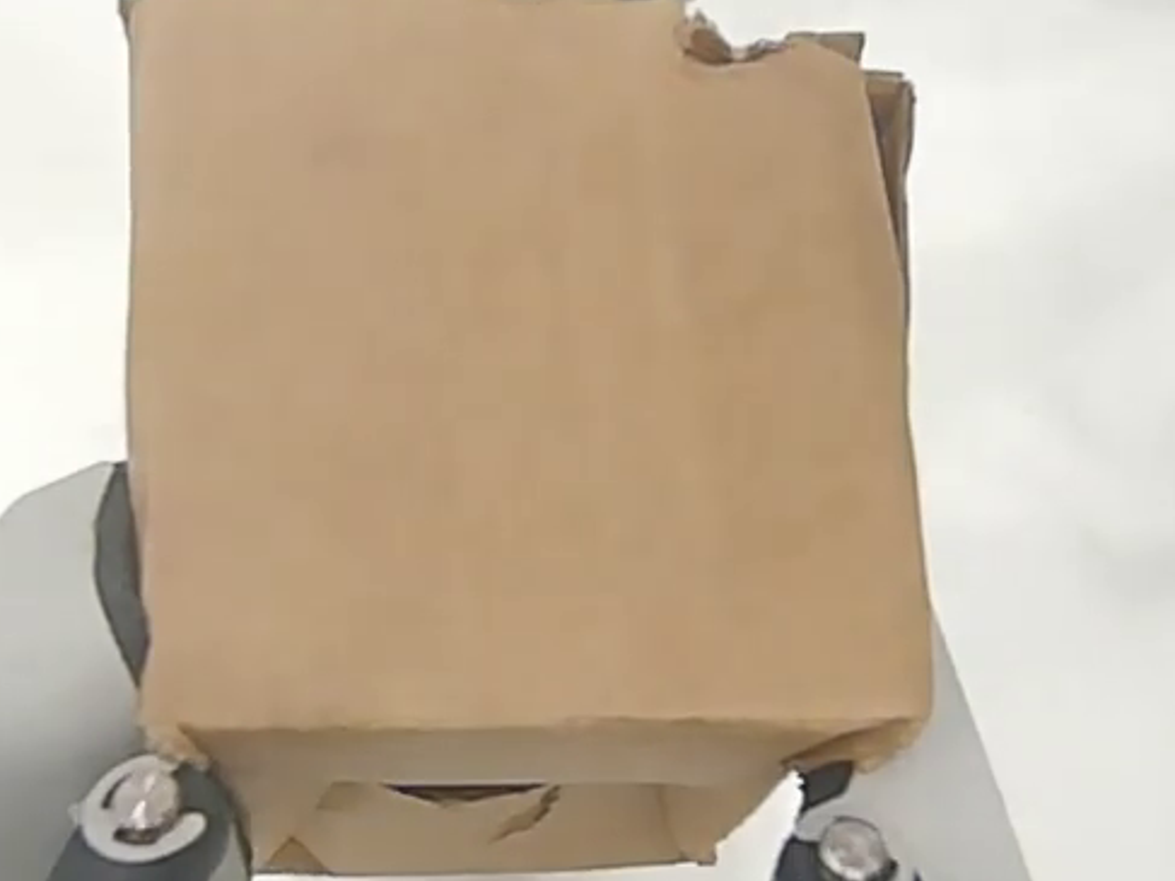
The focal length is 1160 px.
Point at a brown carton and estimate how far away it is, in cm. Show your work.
Position in the image: (532, 517)
Opposite edges: (131, 430), (905, 414)
Size in pixels = √((905 − 131)² + (430 − 414)²) = 774 px
Physical size ≈ 6.9 cm
Depth = focal length × physical size ÷ size in pixels = 1160 × 6.9 ÷ 774 = 10.3 cm
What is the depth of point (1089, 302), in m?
0.258
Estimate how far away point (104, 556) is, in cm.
10.7
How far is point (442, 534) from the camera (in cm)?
10.0
